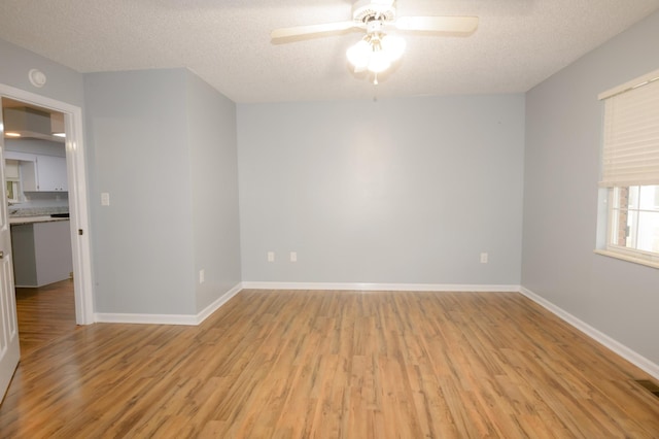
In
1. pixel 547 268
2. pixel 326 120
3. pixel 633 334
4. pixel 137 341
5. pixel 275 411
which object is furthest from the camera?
pixel 326 120

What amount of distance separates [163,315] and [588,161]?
14.1 ft

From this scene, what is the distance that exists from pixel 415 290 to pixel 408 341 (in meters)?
1.50

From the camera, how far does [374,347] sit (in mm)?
2637

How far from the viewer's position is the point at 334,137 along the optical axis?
4156 millimetres

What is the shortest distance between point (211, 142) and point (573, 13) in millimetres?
3319

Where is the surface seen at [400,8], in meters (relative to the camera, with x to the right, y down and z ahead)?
(0.47, -1.40, 2.09)

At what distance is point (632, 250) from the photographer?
2473 millimetres

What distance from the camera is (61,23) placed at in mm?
2193

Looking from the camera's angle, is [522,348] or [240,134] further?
[240,134]

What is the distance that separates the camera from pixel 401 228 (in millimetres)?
4160

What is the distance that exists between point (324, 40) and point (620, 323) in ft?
10.5

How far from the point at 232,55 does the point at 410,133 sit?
234 centimetres

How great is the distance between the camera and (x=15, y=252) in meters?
4.41

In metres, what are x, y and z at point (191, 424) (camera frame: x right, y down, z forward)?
(-0.78, 1.15, 1.77)

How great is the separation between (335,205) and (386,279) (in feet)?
3.97

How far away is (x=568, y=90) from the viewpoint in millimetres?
3059

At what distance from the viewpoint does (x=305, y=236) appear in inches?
169

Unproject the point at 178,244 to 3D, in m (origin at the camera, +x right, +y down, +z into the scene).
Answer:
(-1.50, 0.25, 3.12)

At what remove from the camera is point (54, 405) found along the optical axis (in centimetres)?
194

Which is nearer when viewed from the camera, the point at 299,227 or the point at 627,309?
the point at 627,309

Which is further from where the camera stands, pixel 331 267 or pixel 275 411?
pixel 331 267

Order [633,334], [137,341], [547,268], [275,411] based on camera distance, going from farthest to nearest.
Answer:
[547,268]
[137,341]
[633,334]
[275,411]
